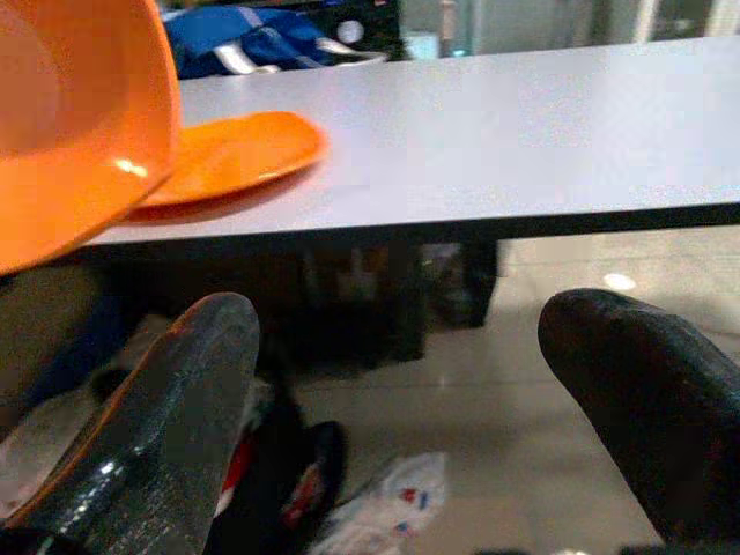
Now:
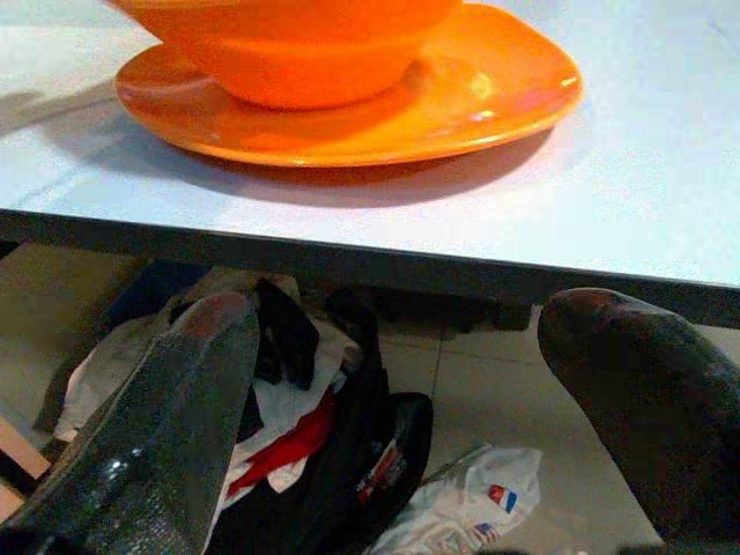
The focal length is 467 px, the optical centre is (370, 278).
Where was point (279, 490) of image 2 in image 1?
hidden
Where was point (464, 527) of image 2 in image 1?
[385, 529]
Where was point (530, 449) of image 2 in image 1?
[435, 454]
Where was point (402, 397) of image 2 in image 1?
[317, 428]
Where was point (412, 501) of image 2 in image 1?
[333, 518]
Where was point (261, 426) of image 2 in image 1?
hidden
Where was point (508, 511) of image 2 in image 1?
[422, 508]
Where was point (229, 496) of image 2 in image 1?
hidden
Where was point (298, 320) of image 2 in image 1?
hidden
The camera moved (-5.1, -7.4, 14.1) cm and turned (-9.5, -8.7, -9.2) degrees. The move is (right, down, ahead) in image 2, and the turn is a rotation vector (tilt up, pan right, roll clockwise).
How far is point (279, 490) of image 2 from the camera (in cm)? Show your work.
Match in image 1: hidden, so can't triangulate
Estimated depth ≈ 60.2 cm
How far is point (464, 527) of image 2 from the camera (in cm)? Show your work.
Match in image 1: (385, 529)
Lens distortion: small
Corrected for the turn = (385, 529) rotated by (9.5, 8.7, 9.2) degrees = (421, 443)
Disparity in y = 443 - 527 = -84 px
Pixels from centre = 443 - 278 = 165 px
Depth = (focal length × move down - pixels from centre × move ahead) / disparity = (467 × (-7.4) - 165 × 14.1) / (-84) = (-3455.8 - 2326.5) / (-84) = -5782.3 / (-84) = 68.8 cm
